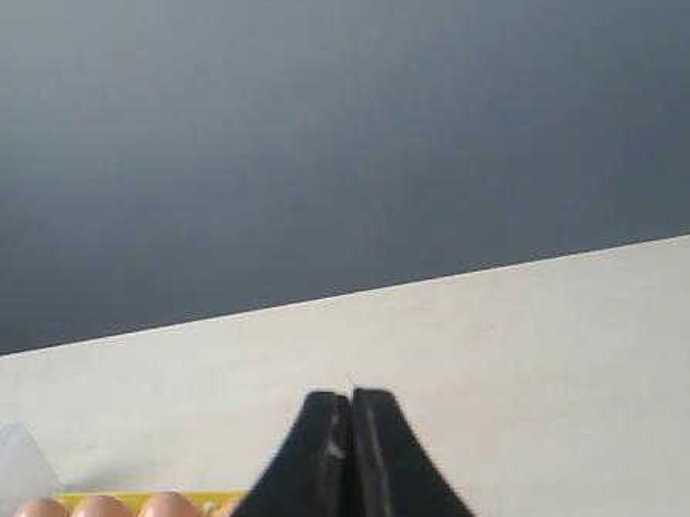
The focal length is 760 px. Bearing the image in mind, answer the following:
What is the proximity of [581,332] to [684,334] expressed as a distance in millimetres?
77

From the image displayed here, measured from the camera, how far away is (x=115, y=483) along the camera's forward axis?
60.8 centimetres

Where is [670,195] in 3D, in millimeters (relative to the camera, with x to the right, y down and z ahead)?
(411, -80, 958)

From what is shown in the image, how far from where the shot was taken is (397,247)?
41.26 inches

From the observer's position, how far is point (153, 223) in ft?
3.523

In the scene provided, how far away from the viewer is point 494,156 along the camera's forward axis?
961 millimetres

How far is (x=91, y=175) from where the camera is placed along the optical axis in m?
1.043

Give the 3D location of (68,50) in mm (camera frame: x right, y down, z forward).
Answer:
(-345, -260, 955)

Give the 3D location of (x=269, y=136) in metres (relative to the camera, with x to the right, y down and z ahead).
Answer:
(-0.098, -0.159, 0.985)

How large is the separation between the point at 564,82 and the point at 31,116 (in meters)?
0.681

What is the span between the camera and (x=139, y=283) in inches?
44.68

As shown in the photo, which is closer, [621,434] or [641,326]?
[621,434]

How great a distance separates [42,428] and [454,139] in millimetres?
573

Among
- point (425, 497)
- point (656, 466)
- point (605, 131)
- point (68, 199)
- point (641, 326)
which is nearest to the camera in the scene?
point (425, 497)

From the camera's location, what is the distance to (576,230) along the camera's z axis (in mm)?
999

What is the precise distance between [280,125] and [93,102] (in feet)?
0.798

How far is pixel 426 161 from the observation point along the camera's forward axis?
97.7 centimetres

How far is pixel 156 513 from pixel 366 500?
1.383ft

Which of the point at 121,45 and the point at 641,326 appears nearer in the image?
the point at 641,326

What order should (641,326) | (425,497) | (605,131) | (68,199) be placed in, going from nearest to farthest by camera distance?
(425,497)
(641,326)
(605,131)
(68,199)

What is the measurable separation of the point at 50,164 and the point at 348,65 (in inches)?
17.10

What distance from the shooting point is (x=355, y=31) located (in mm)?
900

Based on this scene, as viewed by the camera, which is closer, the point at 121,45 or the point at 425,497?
the point at 425,497
